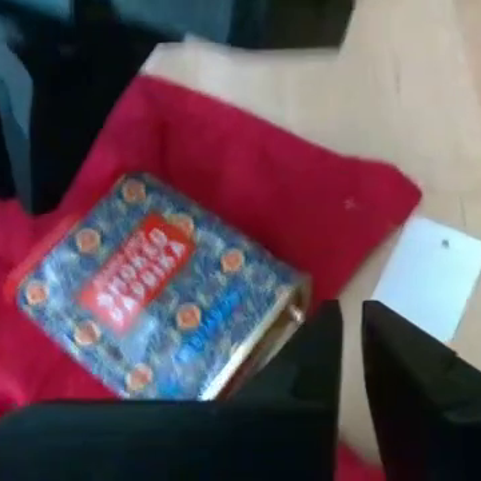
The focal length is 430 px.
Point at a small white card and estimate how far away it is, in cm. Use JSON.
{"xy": [430, 275], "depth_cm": 18.0}
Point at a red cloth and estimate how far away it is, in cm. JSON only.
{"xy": [317, 202], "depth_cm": 18.7}
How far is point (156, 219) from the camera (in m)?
0.148
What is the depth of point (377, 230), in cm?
17.9
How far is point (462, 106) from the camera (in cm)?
20.9
